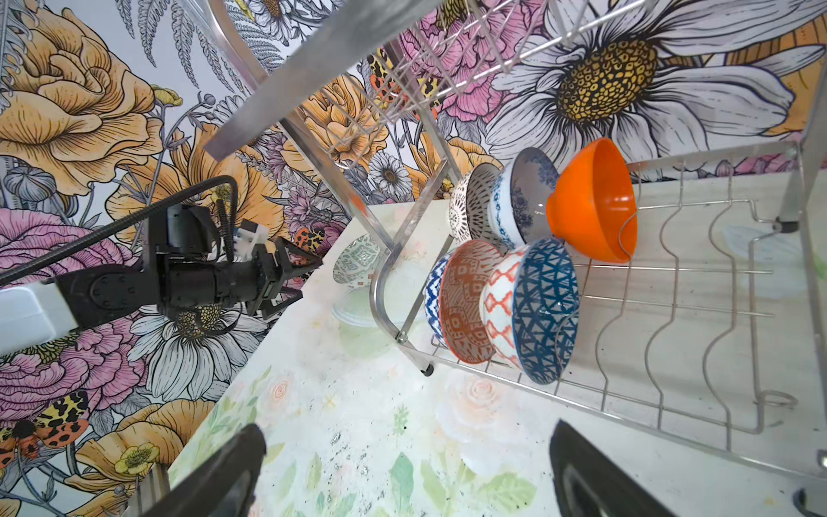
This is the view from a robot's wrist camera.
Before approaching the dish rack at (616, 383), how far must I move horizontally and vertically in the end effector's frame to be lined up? Shift 202 mm right and 122 mm down.
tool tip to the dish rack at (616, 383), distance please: I'd put it at 273 mm.
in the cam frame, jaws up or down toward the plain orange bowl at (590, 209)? Needs to go up.
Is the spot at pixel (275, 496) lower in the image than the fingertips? Yes.
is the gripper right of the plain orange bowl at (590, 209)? no
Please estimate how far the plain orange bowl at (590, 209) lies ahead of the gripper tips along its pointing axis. Around 180 mm forward.
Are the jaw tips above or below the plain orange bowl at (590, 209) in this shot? In the shot, the jaw tips are below the plain orange bowl at (590, 209).
